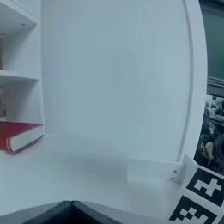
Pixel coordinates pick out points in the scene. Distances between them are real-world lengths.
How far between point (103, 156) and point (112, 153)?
0.119ft

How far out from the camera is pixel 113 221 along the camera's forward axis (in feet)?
0.207

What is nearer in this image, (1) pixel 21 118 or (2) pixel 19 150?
(2) pixel 19 150

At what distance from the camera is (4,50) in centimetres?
48.3

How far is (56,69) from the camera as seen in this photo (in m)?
0.797

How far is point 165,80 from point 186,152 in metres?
0.462

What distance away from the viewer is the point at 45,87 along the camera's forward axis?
0.818 m

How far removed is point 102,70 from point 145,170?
581 mm

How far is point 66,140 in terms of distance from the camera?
463 millimetres

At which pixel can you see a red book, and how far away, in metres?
(13, 134), 0.303 metres

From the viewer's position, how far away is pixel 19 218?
0.047 m

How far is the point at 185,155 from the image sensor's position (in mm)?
492

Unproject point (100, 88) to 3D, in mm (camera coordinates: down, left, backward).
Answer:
(-140, 63, -793)

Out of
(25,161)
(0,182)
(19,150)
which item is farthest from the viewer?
(19,150)

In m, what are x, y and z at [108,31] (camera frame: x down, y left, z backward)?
(-0.480, -0.003, -0.754)

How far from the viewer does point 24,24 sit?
16.93 inches

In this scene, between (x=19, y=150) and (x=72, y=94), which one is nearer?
(x=19, y=150)

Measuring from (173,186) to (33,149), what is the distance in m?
0.520
